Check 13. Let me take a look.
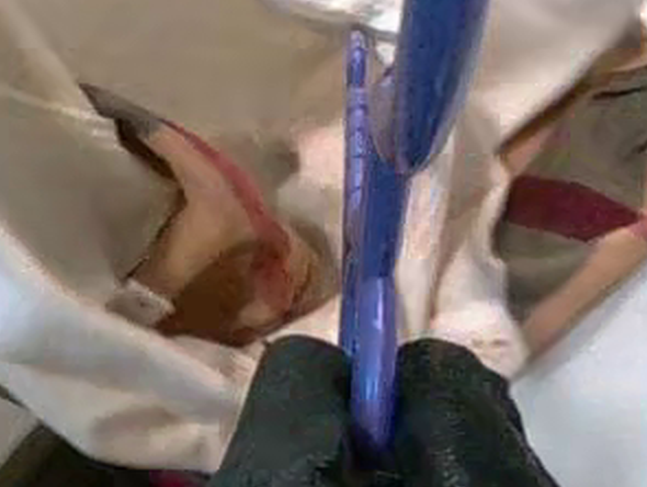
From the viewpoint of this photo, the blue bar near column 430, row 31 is 0.062 m away.
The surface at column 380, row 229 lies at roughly 0.083 m from the camera.
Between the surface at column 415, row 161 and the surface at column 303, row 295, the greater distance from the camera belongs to the surface at column 303, row 295.
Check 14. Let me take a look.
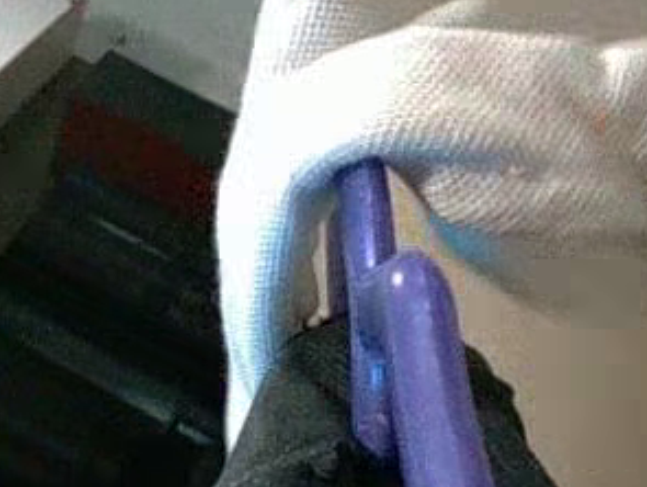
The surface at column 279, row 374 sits 0.082 m from the camera.
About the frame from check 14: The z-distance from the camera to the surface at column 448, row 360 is 0.067 m.
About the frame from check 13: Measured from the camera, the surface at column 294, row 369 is 0.088 m away.
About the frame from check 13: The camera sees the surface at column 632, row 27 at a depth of 0.363 m.
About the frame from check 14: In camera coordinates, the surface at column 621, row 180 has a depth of 0.093 m.
